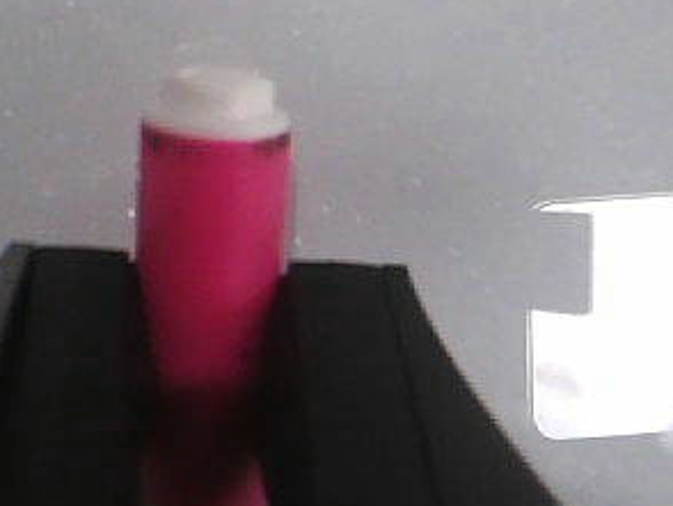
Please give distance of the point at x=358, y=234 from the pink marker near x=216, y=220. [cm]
6.2 centimetres
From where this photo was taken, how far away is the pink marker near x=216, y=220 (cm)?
10.5 centimetres
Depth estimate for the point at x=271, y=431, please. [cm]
11.0 centimetres
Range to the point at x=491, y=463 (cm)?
8.9 centimetres
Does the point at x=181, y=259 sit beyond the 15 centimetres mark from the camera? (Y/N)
N
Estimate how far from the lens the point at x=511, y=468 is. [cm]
8.9 centimetres
